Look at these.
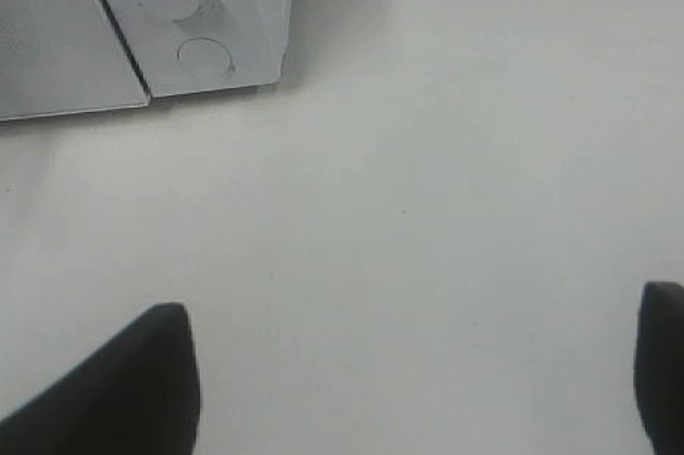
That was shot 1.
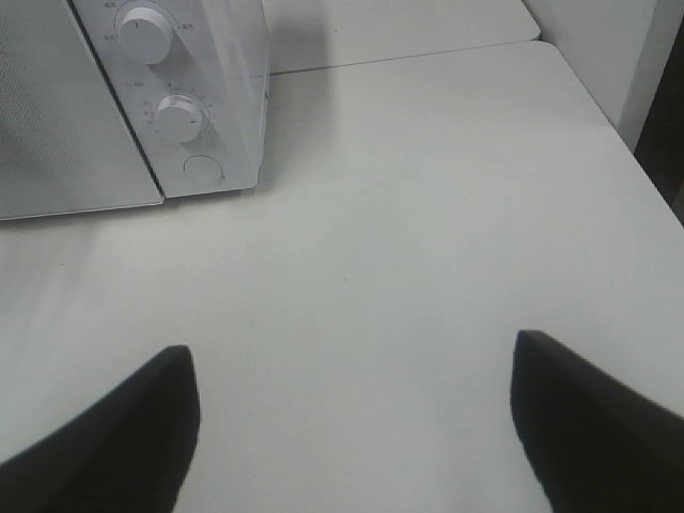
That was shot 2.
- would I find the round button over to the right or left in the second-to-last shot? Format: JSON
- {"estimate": "left"}
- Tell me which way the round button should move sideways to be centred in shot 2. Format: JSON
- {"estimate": "right"}
